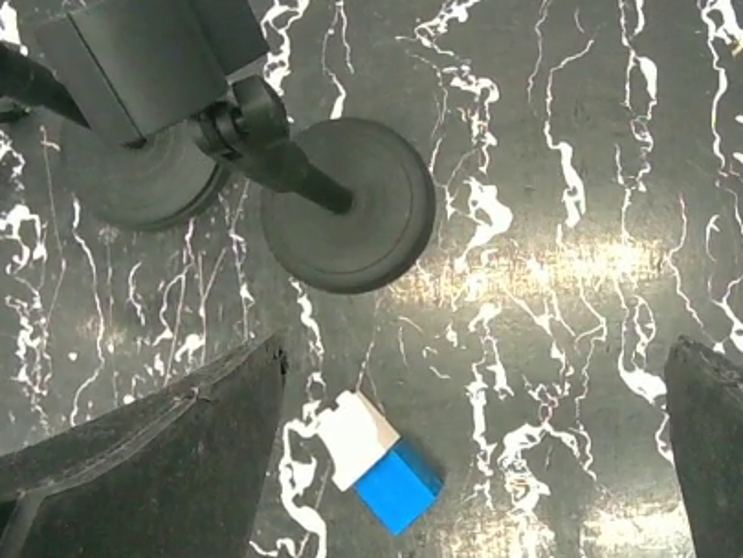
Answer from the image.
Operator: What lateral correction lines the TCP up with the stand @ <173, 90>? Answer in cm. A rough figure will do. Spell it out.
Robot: nine centimetres to the left
